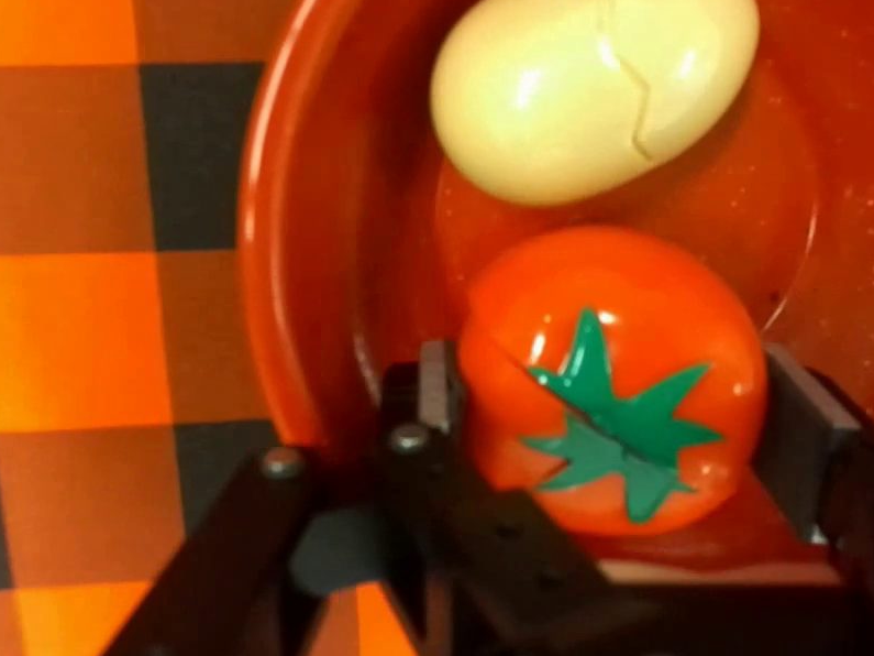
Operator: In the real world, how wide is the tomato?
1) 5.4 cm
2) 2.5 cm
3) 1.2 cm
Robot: 1
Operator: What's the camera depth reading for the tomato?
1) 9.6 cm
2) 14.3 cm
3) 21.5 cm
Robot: 2
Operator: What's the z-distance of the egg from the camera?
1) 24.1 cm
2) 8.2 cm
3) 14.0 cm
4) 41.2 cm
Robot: 3
